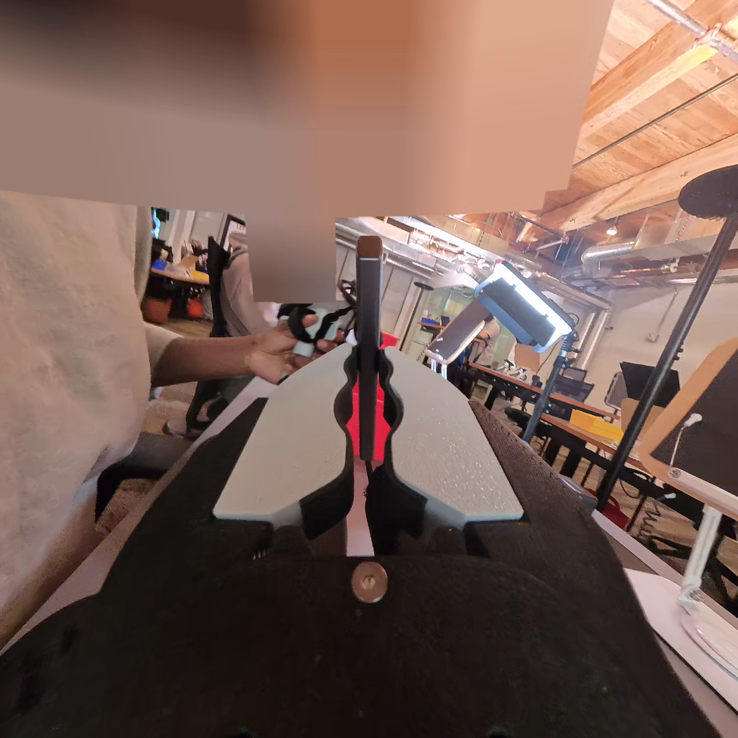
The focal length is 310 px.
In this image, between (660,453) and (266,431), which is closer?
(266,431)

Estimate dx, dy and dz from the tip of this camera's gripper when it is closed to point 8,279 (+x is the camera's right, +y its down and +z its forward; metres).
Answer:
(-0.192, -0.040, 0.020)

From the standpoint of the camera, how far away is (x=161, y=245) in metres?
3.929

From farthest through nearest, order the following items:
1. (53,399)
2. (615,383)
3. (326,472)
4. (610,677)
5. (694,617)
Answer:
(615,383) > (694,617) > (53,399) > (326,472) > (610,677)

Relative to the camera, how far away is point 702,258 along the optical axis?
133.96 inches

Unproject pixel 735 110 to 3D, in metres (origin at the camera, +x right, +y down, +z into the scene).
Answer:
(2.923, -2.062, 2.470)

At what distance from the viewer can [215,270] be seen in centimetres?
102.2

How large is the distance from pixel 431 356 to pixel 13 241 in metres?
1.281

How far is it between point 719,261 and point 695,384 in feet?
4.456

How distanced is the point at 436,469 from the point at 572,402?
9.066 ft

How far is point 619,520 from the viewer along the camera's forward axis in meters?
2.024

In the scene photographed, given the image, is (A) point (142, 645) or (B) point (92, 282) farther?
(B) point (92, 282)

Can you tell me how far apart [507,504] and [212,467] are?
6.7 cm

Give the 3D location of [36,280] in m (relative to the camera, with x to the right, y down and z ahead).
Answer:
(-0.190, -0.050, 0.177)

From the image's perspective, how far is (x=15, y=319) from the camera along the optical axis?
169 millimetres

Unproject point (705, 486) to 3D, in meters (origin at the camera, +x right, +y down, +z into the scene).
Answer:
(0.390, 0.136, 0.359)

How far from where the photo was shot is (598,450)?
2850 mm

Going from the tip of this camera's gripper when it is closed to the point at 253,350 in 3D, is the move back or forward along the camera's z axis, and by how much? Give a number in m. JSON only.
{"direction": "forward", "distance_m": 0.251}

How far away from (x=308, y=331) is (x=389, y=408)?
279mm

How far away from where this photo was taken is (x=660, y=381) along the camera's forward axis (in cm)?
133.6

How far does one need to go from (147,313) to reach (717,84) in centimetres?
551.5

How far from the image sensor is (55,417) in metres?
0.188

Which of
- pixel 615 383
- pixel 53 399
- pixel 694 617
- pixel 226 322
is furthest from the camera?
pixel 615 383

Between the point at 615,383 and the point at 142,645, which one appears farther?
the point at 615,383

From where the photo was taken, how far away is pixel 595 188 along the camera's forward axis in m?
3.946

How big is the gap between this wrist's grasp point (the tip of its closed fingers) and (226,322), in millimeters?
1022

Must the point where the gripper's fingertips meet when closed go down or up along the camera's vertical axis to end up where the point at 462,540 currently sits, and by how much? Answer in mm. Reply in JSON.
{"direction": "down", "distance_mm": 41}
